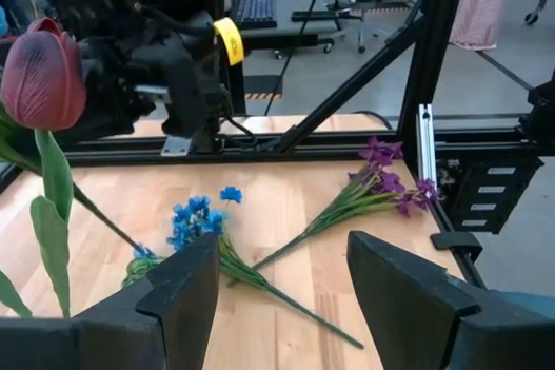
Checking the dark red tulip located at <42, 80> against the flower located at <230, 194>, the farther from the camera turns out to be the flower.
